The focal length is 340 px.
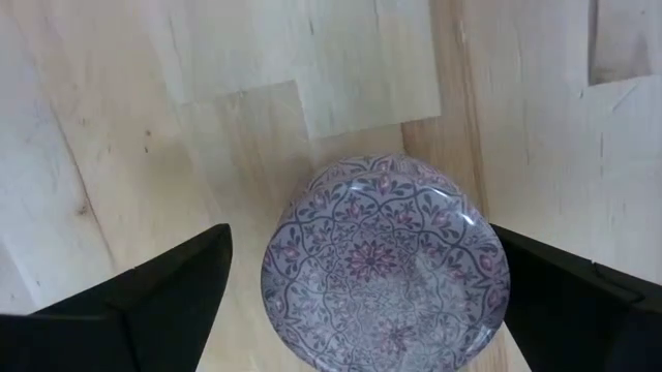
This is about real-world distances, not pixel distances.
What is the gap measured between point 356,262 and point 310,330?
0.074ft

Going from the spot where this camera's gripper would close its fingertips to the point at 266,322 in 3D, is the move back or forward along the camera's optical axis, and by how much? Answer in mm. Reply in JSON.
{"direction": "forward", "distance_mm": 26}

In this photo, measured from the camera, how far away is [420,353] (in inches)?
3.32

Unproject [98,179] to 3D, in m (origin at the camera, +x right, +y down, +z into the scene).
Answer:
(-0.086, -0.002, 0.124)

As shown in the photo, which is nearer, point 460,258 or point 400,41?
point 460,258

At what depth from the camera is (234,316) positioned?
0.446ft

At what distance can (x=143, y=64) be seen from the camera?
0.362 feet

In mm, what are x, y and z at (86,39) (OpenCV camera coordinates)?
(-80, -48, 110)

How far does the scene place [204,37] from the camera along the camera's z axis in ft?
0.349

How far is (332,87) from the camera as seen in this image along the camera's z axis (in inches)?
4.22

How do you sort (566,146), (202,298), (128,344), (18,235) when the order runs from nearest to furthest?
(128,344)
(202,298)
(566,146)
(18,235)

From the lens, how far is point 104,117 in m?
0.117

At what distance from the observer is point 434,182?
0.247 feet

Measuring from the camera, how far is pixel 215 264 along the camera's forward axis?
0.092 metres

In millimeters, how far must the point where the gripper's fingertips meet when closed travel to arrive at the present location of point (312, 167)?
30

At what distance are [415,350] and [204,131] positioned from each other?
9.3 centimetres

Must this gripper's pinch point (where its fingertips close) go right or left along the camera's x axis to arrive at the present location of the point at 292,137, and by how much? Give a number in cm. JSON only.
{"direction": "left", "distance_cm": 2.3}

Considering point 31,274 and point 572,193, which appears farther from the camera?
point 31,274

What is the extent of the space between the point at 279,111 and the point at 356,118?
0.083 ft

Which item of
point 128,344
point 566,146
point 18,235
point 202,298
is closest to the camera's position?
point 128,344

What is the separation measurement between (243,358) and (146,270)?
0.087m

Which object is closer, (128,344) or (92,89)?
(128,344)

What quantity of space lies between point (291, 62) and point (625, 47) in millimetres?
98

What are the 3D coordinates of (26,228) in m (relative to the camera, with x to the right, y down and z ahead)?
(-0.121, 0.017, 0.133)

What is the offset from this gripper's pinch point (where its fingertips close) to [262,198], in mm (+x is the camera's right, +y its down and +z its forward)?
(-35, -14, 11)

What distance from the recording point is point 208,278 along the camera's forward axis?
88mm

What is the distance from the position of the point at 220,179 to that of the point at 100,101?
0.160ft
